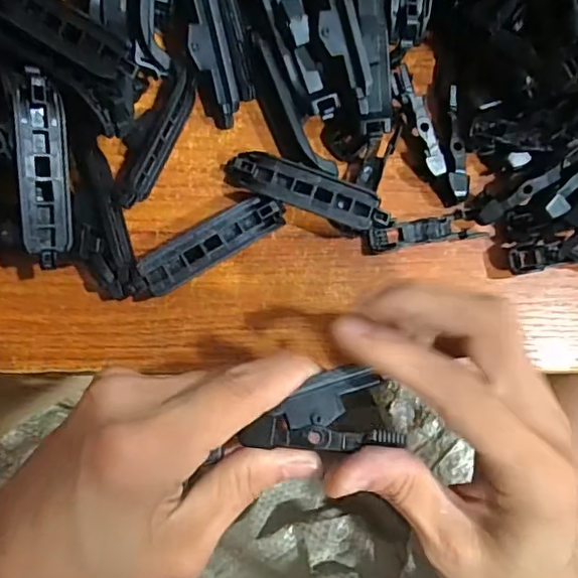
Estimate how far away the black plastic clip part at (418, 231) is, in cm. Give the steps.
Opposite edges: (364, 250), (484, 230)
Physical span ≈ 5.7 cm
Apparent span = √((484 - 364)² + (250 - 230)²) = 122 px
Focal length ≈ 560 px
Depth = focal length · physical span / apparent span = 560 · 5.7 / 122 = 26.2 cm
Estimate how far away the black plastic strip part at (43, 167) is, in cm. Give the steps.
Opposite edges: (34, 67), (48, 268)
Physical span ≈ 7.9 cm
Apparent span = √((48 - 34)² + (268 - 67)²) = 201 px
Depth = focal length · physical span / apparent span = 560 · 7.9 / 201 = 22.0 cm
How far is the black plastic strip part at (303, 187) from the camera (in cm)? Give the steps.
Opposite edges: (225, 164), (376, 221)
Physical span ≈ 7.3 cm
Apparent span = √((376 - 225)² + (221 - 164)²) = 161 px
Depth = focal length · physical span / apparent span = 560 · 7.3 / 161 = 25.4 cm
